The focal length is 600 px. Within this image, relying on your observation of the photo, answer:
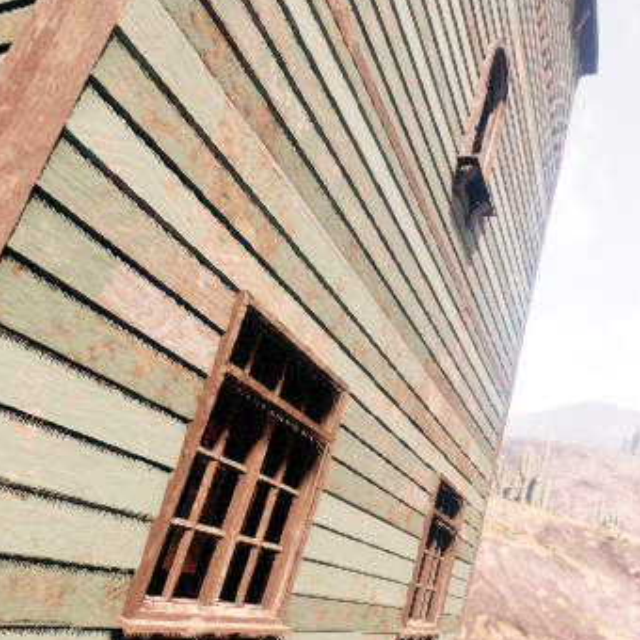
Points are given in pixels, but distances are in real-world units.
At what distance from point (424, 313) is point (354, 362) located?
4.46ft

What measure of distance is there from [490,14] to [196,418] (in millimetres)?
5082

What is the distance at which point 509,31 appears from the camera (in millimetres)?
6495

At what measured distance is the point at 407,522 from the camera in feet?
18.0

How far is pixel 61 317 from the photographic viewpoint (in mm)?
1921

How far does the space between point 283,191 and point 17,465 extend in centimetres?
180

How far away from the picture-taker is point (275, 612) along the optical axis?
3.48m

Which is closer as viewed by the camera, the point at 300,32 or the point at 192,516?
the point at 192,516

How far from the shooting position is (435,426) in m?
5.91

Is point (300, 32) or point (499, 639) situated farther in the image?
point (499, 639)

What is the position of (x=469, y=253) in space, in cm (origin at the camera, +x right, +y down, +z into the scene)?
(145, -66, 617)

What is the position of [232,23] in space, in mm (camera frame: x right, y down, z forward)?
(-378, -1249, 2518)

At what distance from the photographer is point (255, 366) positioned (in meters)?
3.33

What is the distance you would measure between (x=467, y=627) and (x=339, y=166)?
23254mm

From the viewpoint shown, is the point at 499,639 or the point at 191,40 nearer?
the point at 191,40

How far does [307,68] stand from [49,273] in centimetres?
188

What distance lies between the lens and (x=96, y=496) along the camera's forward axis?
2.14 metres

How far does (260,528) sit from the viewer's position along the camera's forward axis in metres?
3.37

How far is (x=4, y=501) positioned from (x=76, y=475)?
27 cm

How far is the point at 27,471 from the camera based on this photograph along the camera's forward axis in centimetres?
186

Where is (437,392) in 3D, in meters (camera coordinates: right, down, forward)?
(1.07, 0.68, 5.78)

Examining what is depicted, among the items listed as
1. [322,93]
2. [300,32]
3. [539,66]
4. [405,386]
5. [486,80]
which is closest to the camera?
[300,32]

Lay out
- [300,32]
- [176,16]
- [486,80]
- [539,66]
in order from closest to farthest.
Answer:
[176,16], [300,32], [486,80], [539,66]
